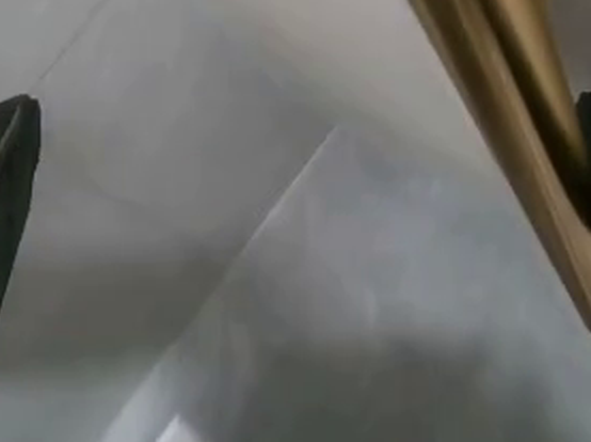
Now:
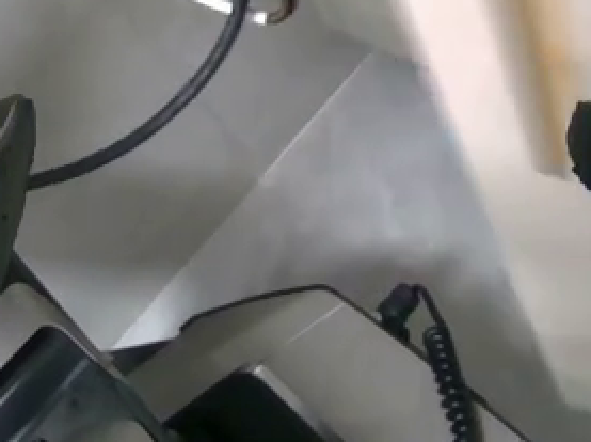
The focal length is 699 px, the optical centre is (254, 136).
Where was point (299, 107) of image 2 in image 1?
[269, 187]
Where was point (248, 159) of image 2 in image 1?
[212, 251]
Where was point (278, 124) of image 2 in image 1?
[245, 210]
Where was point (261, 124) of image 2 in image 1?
[223, 215]
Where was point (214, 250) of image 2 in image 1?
[180, 356]
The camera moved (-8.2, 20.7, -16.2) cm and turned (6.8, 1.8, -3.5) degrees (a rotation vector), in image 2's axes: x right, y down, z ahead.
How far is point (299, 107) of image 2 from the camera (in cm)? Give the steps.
Same point in image 1: (269, 187)
Lens distortion: small
With the camera's turn undone = (269, 187) rotated by (-6.8, -1.8, 3.5) degrees = (241, 272)
Shift in y = 272 - 107 = 165 px
Pixels from centre = 272 - 136 = 136 px
Depth = (focal length * move down - pixels from centre * move ahead) / shift = (699 * 20.7 - 136 * (-16.2)) / 165 = (14469.3 - (-2203.2)) / 165 = 16672.5 / 165 = 101.0 cm
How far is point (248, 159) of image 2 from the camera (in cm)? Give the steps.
Same point in image 1: (212, 251)
Lens distortion: small
With the camera's turn undone = (212, 251) rotated by (-6.8, -1.8, 3.5) degrees = (179, 335)
Shift in y = 335 - 159 = 176 px
Pixels from centre = 335 - 136 = 199 px
Depth = (focal length * move down - pixels from centre * move ahead) / shift = (699 * 20.7 - 199 * (-16.2)) / 176 = (14469.3 - (-3223.8)) / 176 = 17693.1 / 176 = 100.5 cm
